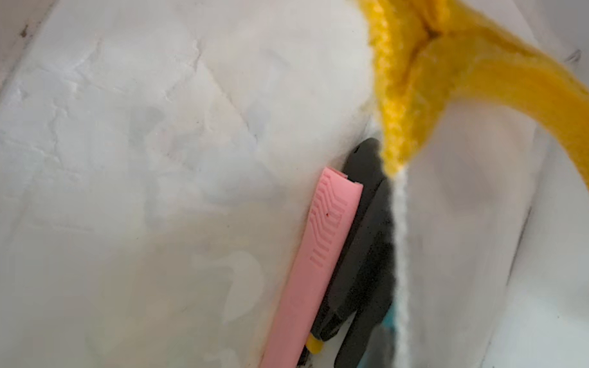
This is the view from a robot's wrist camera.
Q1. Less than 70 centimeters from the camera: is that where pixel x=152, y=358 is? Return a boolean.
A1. True

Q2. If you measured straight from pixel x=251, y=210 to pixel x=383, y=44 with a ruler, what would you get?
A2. That's roughly 22.4 centimeters.

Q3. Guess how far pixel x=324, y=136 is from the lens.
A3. Close to 29.0 centimeters.

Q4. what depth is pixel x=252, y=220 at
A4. Approximately 28.5 centimeters.

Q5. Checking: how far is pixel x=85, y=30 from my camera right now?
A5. Estimated at 19.0 centimeters.

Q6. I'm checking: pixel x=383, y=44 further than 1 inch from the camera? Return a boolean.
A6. True

